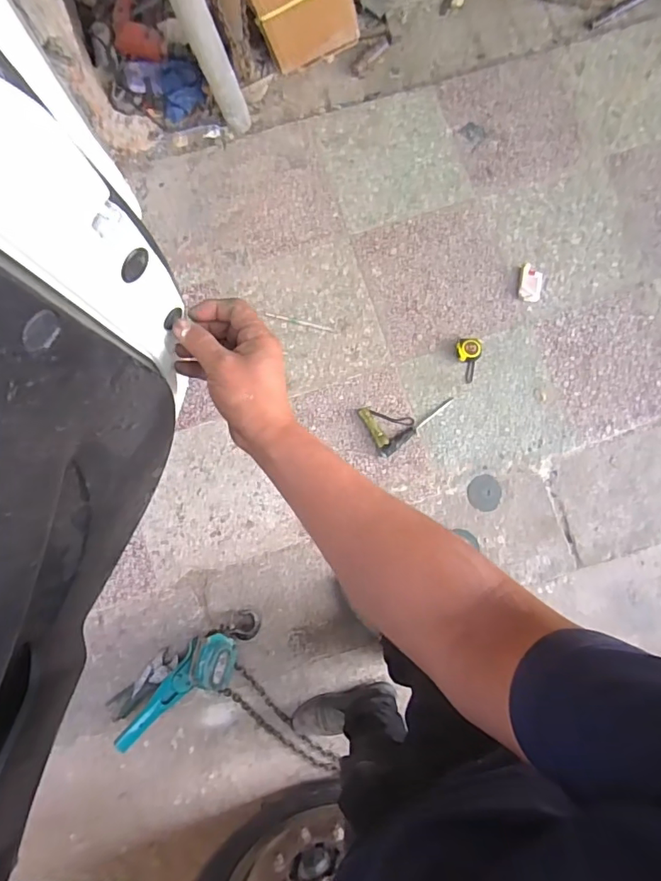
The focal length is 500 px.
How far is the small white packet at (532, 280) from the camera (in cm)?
142.6
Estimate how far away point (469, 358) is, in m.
1.362
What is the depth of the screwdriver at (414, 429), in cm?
137.4
